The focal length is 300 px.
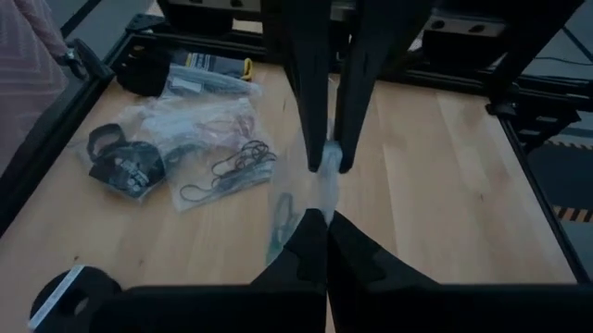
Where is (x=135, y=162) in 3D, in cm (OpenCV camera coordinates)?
(-20.6, -0.9, 37.8)

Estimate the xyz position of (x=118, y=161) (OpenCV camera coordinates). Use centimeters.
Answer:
(-23.0, -1.0, 37.9)

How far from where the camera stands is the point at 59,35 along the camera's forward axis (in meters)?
1.225

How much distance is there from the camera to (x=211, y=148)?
1.429ft

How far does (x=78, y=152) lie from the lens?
1.302ft

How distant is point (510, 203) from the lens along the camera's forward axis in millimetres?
461

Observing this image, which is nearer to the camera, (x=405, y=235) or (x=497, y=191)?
(x=405, y=235)

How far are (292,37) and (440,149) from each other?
18.16 inches

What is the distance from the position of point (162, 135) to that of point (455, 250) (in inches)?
16.97

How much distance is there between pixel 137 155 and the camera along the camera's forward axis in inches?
15.15

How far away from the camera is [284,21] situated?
124 millimetres

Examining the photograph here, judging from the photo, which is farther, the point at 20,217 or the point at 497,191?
the point at 497,191

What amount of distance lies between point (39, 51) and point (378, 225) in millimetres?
1307

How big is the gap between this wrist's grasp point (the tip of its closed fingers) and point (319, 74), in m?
0.060

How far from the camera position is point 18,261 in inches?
12.87

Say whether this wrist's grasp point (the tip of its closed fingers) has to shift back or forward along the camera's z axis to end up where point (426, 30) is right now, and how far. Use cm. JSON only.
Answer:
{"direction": "forward", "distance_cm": 5.8}

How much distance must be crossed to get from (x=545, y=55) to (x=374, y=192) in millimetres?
2649

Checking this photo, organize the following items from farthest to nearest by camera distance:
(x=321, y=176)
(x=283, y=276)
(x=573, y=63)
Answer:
(x=573, y=63) → (x=321, y=176) → (x=283, y=276)

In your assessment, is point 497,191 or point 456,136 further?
point 456,136

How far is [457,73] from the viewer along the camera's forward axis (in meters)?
0.629

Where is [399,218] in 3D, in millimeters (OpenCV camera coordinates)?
(142, 70, 420)

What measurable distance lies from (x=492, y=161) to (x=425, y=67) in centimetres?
24.4

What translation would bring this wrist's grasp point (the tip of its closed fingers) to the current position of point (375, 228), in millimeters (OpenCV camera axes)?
(94, 62, 297)

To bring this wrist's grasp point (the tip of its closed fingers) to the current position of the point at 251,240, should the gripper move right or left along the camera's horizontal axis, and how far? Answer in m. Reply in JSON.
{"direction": "left", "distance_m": 0.069}

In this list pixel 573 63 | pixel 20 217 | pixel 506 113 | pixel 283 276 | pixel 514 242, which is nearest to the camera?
pixel 283 276

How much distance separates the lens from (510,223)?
44.0 cm

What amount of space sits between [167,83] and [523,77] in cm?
71.6
